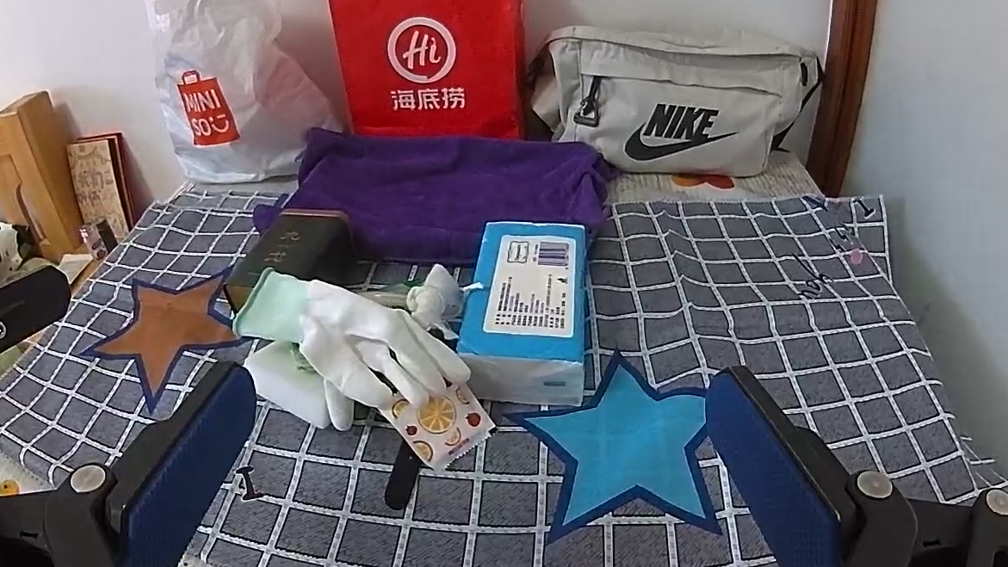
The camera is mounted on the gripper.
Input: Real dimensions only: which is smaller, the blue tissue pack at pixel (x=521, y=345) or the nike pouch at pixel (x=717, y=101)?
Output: blue tissue pack
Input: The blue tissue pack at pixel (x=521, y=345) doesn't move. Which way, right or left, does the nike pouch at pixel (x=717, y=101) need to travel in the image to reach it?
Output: left
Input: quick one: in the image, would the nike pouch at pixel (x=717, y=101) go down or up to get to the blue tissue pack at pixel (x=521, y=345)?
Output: down
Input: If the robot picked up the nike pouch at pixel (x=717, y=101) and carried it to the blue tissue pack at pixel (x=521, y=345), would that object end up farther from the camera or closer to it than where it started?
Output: closer
